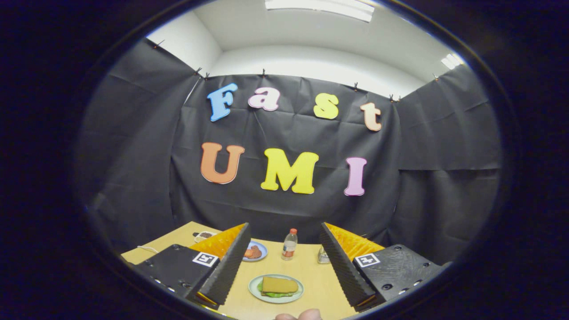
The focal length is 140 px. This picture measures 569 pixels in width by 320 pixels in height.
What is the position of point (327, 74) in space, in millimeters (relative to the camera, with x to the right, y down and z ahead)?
(346, -902, 1015)

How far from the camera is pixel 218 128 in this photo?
38.28 inches

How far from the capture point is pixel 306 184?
3.119 ft

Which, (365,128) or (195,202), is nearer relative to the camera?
(195,202)

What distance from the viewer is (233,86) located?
985 mm

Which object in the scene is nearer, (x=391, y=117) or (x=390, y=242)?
(x=390, y=242)

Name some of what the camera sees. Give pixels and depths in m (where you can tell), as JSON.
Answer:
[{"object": "wooden worktop", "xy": [310, 266], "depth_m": 0.528}, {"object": "little bottle", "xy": [289, 243], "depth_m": 0.565}, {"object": "leafy greens", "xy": [273, 294]}, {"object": "pale green plate", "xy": [254, 288]}, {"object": "small blue plate", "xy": [263, 254], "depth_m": 0.592}]

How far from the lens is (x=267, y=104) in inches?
38.70

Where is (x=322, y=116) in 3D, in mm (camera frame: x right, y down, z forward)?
(248, -387, 985)

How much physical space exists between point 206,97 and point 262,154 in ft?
2.755

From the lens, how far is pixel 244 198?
92.4 cm

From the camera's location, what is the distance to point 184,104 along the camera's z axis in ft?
2.961

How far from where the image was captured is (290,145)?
38.03 inches

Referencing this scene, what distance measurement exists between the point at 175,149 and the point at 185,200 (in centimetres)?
46.6

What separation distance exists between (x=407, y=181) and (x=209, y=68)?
227.1 cm

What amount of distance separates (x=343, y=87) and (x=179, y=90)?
145.0 cm

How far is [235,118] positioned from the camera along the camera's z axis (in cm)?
98.0
